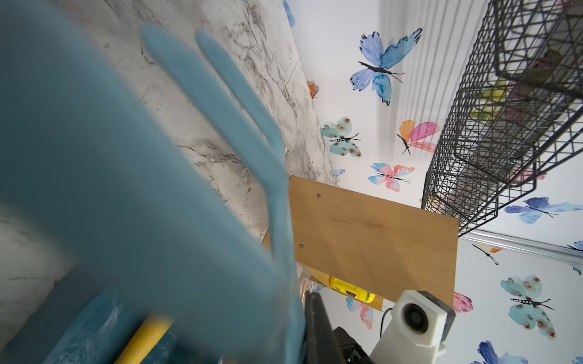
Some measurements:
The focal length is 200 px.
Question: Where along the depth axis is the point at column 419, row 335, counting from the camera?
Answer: 153 mm

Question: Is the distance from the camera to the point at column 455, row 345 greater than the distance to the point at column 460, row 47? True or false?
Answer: true

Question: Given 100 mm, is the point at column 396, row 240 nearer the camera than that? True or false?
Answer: false

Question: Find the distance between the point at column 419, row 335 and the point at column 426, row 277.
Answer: 179 mm

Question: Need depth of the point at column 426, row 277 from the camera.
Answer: 300 mm

